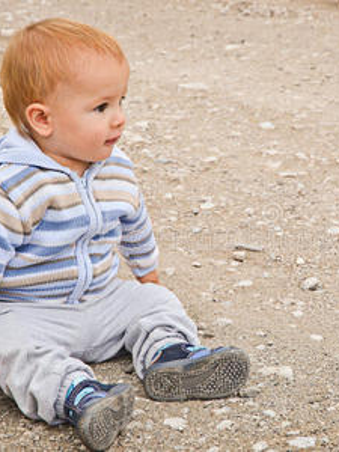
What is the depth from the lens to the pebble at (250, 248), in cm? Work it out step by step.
Opposite edges: (234, 246), (263, 249)
Physical size across the view ~ 17.0 cm
Size in the image = sqrt((263 - 234)**2 + (249 - 246)**2) = 29 px
Focal length ~ 760 px
Distance from the camera = focal length * physical size / size in the image = 760 * 17.0 / 29 = 445.5 cm
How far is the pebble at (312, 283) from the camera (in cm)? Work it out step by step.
Opposite edges: (301, 285), (321, 285)
Physical size across the view ~ 10.7 cm
Size in the image = 321 - 301 = 20 px
Distance from the camera = focal length * physical size / size in the image = 760 * 10.7 / 20 = 406.6 cm
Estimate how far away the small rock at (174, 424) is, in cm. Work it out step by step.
Opposite edges: (164, 420), (186, 426)
Physical size across the view ~ 8.6 cm
Size in the image = sqrt((186 - 164)**2 + (426 - 420)**2) = 23 px
Distance from the camera = focal length * physical size / size in the image = 760 * 8.6 / 23 = 284.2 cm
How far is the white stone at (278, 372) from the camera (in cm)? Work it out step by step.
Opposite edges: (260, 369), (293, 374)
Physical size across the view ~ 14.2 cm
Size in the image = sqrt((293 - 260)**2 + (374 - 369)**2) = 33 px
Distance from the camera = focal length * physical size / size in the image = 760 * 14.2 / 33 = 327.0 cm
